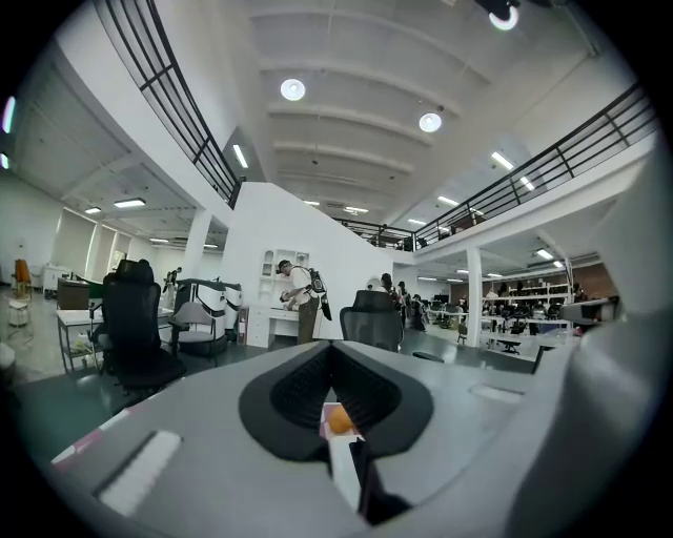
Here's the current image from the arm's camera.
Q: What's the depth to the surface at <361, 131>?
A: 14.6 ft, roughly.
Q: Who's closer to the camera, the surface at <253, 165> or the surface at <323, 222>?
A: Pretty sure it's the surface at <323, 222>.
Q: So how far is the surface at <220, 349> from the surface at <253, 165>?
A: Around 20.6 ft.
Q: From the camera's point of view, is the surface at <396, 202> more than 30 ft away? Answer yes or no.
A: no
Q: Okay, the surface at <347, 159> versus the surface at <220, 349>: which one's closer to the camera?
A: I'd say the surface at <220, 349>.
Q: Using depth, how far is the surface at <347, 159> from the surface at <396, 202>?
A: I'd say 11.5 ft.
